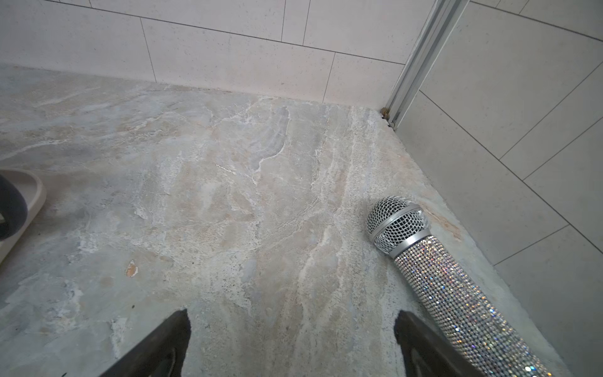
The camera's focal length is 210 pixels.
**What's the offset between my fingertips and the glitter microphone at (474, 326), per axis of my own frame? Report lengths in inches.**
4.8 in right, 1.9 in down, 1.2 in forward

